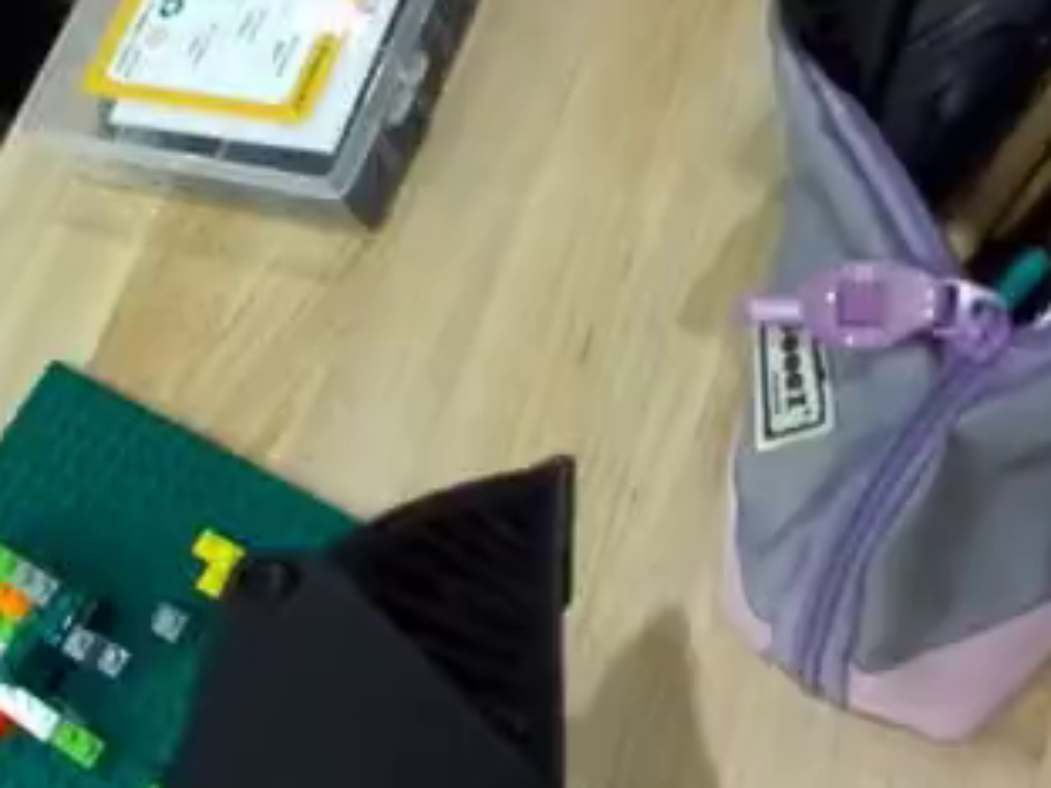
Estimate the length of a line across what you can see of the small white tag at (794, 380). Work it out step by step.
True size ~ 2.6 cm
Opposite edges: (794, 328), (794, 442)
Apparent size = 442 - 328 = 114 px
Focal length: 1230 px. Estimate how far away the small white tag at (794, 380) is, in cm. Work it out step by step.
Distance = focal length * true size / apparent size = 1230 * 2.6 / 114 = 28.1 cm
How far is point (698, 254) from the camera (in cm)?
36.7
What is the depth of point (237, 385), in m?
0.40
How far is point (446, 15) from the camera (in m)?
0.41
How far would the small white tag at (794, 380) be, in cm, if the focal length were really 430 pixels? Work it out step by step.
Distance = focal length * true size / apparent size = 430 * 2.6 / 114 = 9.8 cm
